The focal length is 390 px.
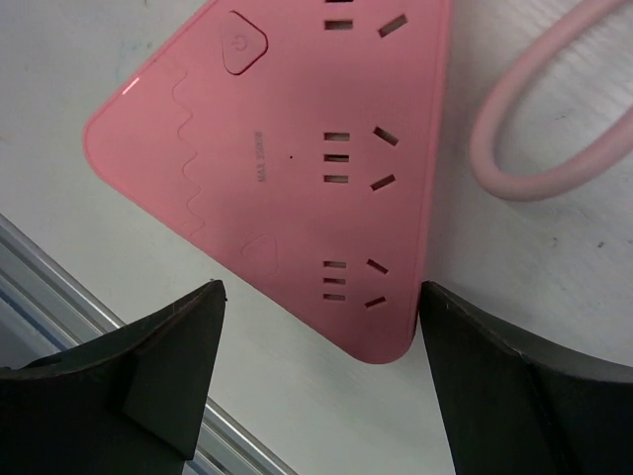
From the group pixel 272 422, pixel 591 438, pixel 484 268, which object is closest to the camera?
pixel 591 438

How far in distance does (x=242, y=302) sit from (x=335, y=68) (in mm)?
130

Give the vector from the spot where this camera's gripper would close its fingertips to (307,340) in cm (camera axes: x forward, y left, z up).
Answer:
(4.3, 0.7, -3.0)

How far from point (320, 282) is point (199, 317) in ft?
0.133

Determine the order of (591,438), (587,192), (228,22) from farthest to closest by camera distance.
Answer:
(587,192) > (228,22) > (591,438)

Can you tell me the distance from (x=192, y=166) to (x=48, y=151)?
0.472 feet

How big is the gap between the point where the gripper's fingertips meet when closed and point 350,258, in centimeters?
2.8

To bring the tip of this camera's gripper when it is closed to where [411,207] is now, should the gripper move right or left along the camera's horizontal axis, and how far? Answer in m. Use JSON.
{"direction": "right", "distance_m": 0.028}

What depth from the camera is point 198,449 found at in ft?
0.852

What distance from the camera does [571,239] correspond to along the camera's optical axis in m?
0.131

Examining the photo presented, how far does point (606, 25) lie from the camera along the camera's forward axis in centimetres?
10.7

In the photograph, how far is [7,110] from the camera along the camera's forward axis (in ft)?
0.691

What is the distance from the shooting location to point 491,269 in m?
0.145

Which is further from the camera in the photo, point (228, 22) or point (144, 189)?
point (144, 189)

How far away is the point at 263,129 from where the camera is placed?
0.113 metres

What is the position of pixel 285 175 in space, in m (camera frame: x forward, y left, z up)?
(0.118, 0.012, 0.021)

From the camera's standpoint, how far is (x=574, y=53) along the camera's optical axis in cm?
11.2

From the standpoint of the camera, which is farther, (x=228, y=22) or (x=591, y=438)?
(x=228, y=22)

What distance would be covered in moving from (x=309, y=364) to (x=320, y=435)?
4.9 centimetres

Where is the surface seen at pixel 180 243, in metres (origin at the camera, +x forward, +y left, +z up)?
(0.200, 0.074, 0.000)

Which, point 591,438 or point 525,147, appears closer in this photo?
point 591,438

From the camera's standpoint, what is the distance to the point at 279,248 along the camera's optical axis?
0.424ft

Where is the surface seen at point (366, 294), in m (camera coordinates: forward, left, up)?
(0.132, -0.014, -0.017)

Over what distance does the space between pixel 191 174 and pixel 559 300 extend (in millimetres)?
135

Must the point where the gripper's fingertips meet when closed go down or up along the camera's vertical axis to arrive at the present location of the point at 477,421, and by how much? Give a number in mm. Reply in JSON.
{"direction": "down", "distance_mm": 24}

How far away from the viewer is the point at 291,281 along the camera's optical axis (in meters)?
0.134

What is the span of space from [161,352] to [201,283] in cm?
11.5
